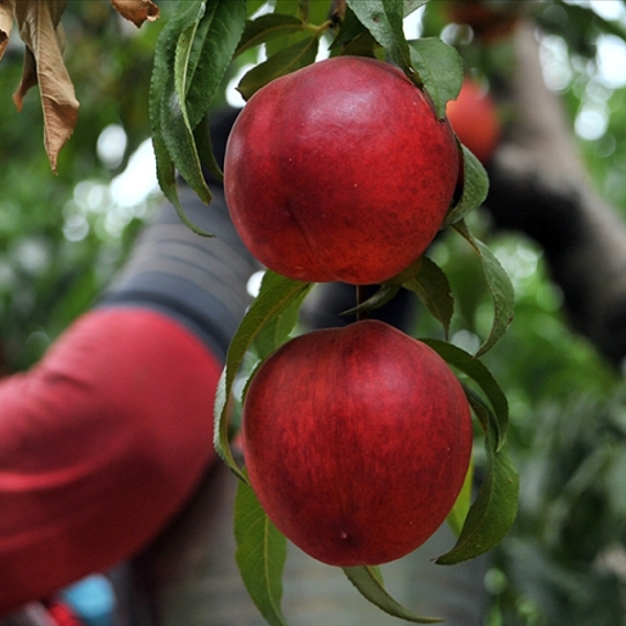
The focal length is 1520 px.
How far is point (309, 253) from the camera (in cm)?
48.1
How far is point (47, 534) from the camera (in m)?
0.919
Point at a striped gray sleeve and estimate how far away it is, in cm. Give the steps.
Location: (190, 271)
Edge pixels: (161, 208), (224, 357)
Span in the image = sqrt((224 - 161)**2 + (357 - 208)**2) = 162 px
Real span ~ 11.1 cm
Distance from the camera = focal length * real span / span in the image = 1520 * 11.1 / 162 = 104.1 cm
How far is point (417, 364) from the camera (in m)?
0.491
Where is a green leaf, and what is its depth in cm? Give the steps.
Location: (239, 346)
Edge pixels: (215, 451), (277, 274)
Span in the image = sqrt((277 - 215)**2 + (451 - 274)**2) = 188 px
Real span ~ 6.3 cm
Distance from the camera = focal length * real span / span in the image = 1520 * 6.3 / 188 = 50.9 cm
